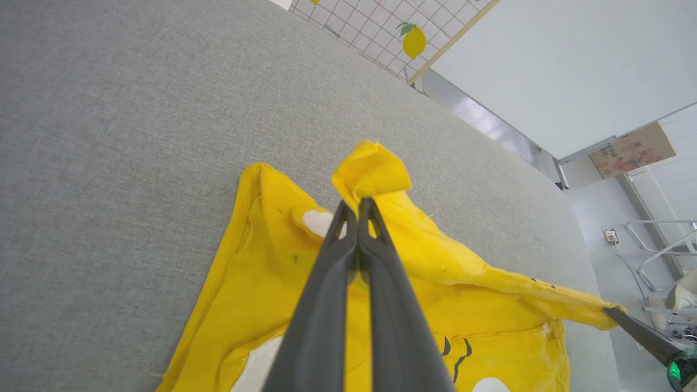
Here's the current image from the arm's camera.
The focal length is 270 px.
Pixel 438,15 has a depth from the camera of 774 mm.
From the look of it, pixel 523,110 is 1280 mm from the camera.
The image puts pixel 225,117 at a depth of 225 mm.
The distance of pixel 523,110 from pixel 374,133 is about 1306 mm.
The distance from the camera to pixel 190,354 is 155 mm.
